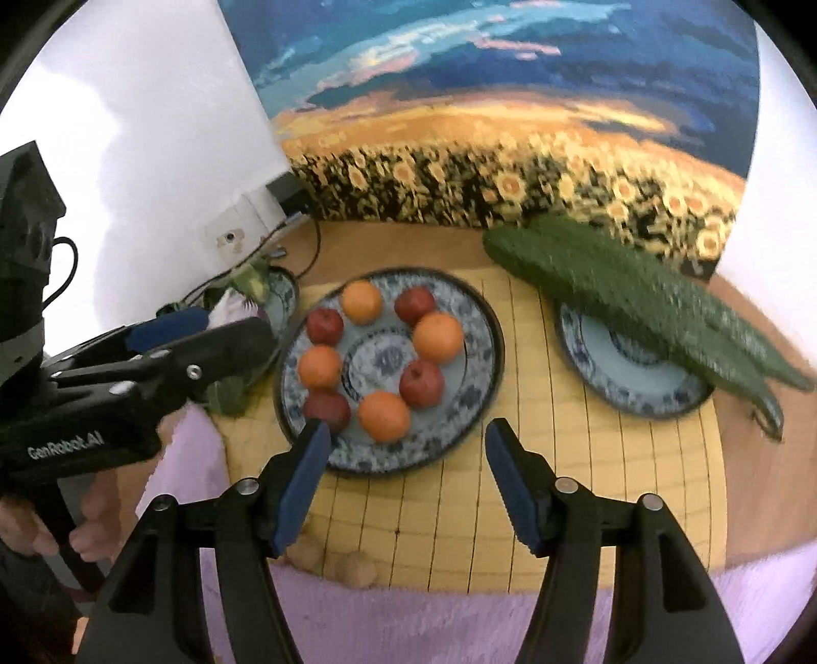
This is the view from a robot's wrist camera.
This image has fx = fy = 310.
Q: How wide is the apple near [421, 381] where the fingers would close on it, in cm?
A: 2.7 cm.
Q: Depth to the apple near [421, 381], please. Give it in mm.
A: 189 mm.
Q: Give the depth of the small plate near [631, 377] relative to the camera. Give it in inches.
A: 7.0 in.
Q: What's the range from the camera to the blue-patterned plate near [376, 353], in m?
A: 0.245 m.
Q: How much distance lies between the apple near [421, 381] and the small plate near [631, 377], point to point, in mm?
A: 148 mm.
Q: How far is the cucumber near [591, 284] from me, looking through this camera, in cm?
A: 17.5 cm.
